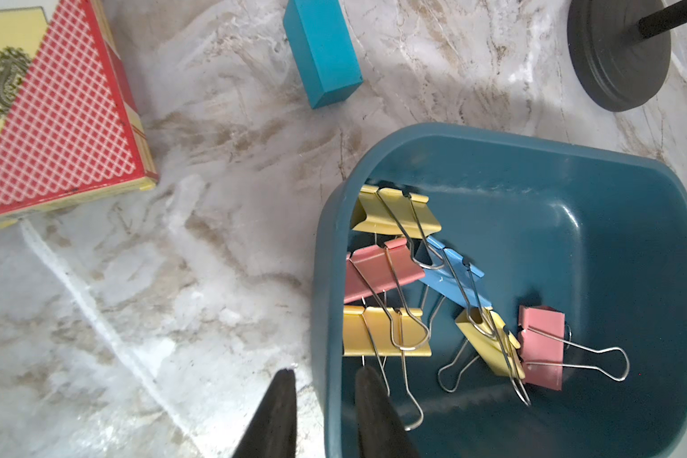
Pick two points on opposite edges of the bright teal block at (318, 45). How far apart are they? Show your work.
Physical span ~ 3.2 cm
Endpoints: (293, 54), (349, 35)
Apparent span = sqrt((349 - 293)**2 + (54 - 35)**2) = 59 px
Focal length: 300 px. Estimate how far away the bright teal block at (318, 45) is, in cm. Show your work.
Distance from the camera = focal length * physical span / apparent span = 300 * 3.2 / 59 = 16.3 cm
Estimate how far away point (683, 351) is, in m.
0.19
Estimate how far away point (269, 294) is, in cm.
16.9
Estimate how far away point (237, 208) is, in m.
0.17
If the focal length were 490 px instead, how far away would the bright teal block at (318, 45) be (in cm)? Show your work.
Distance from the camera = focal length * physical span / apparent span = 490 * 3.2 / 59 = 26.6 cm
